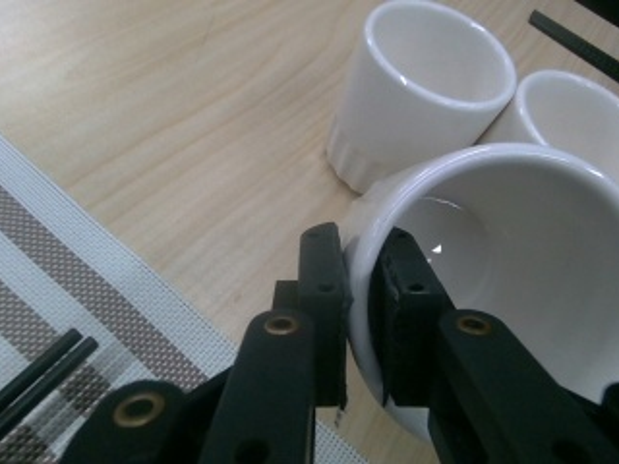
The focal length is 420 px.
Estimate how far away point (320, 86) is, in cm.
23.6
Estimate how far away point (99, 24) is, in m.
0.22
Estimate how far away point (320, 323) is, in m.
0.08
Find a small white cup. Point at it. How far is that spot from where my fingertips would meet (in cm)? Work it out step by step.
Where the fingertips would meet: at (350, 259), depth ≈ 11.4 cm
Small white cup: at (432, 74), depth ≈ 19.1 cm
Forward = object depth − fingertip depth = 19.1 − 11.4 = 7.7 cm
Right of the fingertips ≈ 4.4 cm
Down from the fingertips ≈ -7.9 cm
Total distance = √(forward² + right² + down²) = √(7.7² + 4.4² + (-7.9)²) = 11.9 cm
